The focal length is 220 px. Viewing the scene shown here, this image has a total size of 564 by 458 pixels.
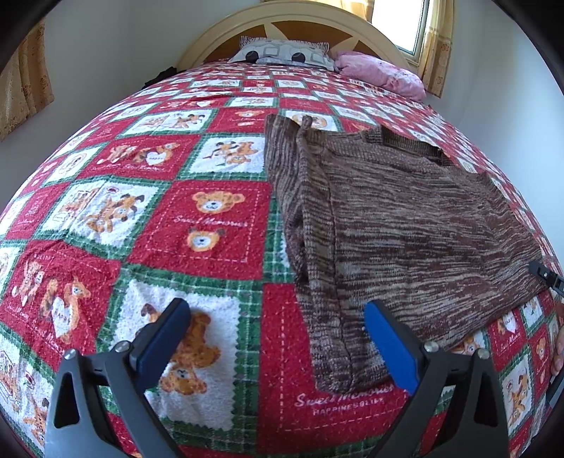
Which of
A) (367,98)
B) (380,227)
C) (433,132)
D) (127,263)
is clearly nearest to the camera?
(127,263)

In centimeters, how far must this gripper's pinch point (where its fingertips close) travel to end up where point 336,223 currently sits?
6.0

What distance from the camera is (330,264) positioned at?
11.9 cm

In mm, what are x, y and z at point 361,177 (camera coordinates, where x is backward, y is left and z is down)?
(-186, -81, -60)

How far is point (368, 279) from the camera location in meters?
0.121

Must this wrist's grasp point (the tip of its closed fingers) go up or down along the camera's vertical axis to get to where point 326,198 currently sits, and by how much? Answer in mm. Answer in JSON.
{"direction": "up", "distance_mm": 63}

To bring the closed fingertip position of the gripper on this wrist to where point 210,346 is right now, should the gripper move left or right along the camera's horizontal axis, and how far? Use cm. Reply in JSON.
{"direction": "left", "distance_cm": 3.2}

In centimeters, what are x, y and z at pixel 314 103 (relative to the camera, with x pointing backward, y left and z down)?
(-35.3, -7.6, -26.4)

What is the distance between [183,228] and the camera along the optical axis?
0.474 ft

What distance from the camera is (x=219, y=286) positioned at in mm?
118

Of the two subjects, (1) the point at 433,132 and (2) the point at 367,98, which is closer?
(1) the point at 433,132

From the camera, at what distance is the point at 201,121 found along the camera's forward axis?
267 mm

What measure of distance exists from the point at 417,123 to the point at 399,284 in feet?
1.936

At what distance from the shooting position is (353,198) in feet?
0.514

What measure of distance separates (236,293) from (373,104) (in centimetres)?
62.9

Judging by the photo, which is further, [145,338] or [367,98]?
[367,98]

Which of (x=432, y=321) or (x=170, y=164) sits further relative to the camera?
(x=170, y=164)

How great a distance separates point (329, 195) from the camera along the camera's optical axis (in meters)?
0.147

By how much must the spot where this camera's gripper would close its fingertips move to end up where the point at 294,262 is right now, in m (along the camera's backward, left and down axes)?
(0.009, -0.011, -0.022)

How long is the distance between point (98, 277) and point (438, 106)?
7.664ft

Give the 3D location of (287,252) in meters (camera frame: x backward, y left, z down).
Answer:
(-0.132, -0.007, 0.008)

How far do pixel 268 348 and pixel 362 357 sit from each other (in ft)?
0.158

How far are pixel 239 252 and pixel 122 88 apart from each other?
77.38 inches

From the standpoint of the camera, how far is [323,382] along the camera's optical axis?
8.5 centimetres

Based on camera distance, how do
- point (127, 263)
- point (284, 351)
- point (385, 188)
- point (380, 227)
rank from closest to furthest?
point (284, 351)
point (127, 263)
point (380, 227)
point (385, 188)

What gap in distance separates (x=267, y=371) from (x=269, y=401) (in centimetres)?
1.6

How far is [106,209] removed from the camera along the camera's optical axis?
0.489 ft
